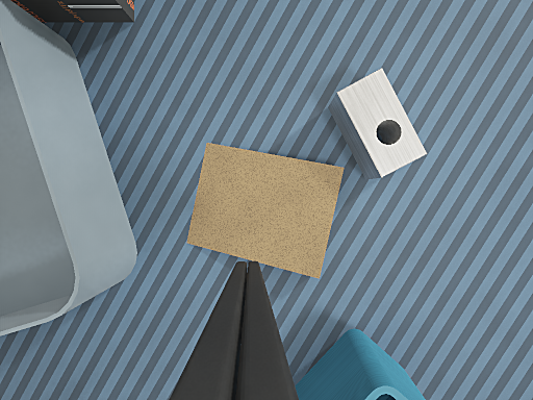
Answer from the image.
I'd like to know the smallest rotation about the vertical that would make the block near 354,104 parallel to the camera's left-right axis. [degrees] 62
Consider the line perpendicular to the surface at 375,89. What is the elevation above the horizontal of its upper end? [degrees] 90
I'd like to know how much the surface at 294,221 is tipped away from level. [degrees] 9
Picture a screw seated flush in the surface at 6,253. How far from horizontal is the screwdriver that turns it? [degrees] 90
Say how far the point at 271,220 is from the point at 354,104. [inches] 4.0
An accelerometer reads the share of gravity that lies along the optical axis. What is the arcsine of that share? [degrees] 87
